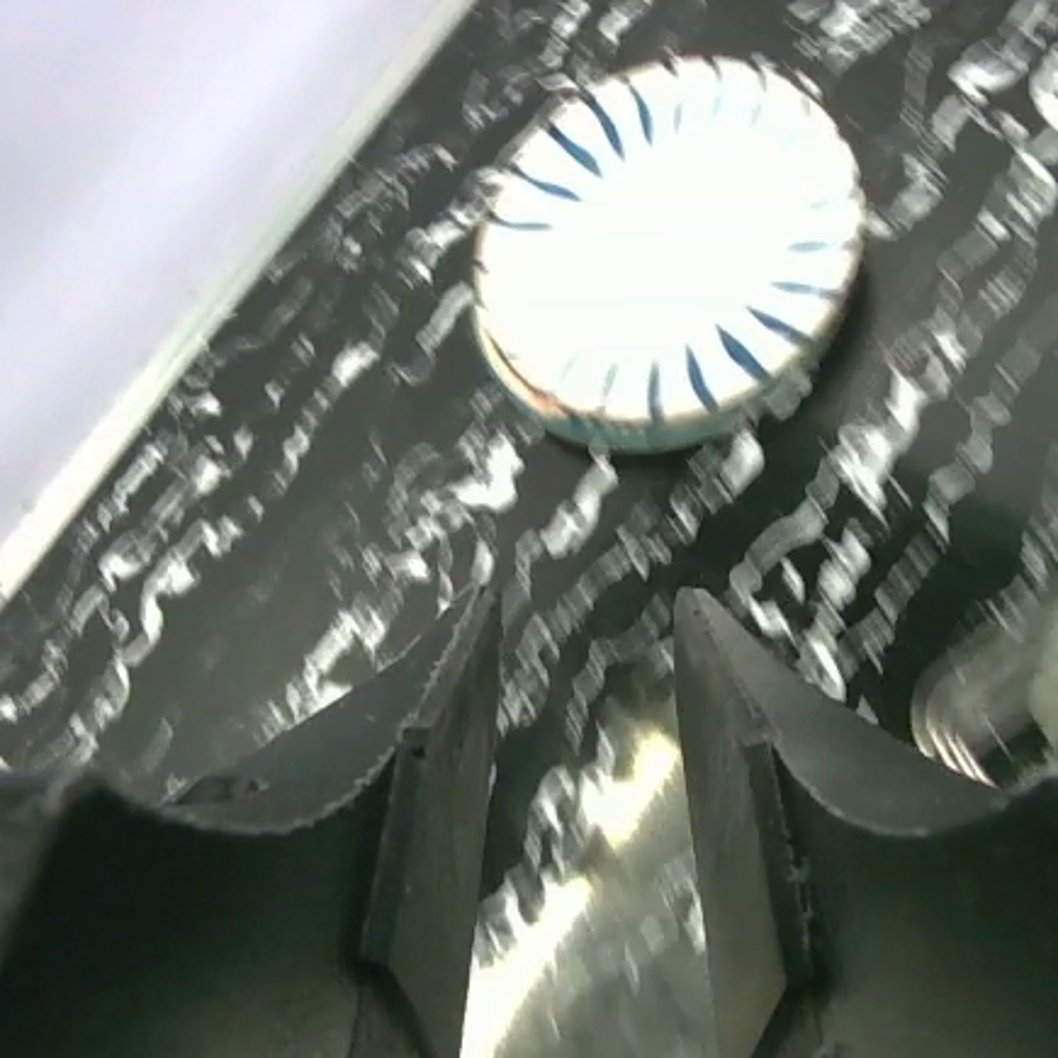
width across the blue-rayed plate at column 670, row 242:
20 centimeters
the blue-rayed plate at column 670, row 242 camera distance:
49 centimeters
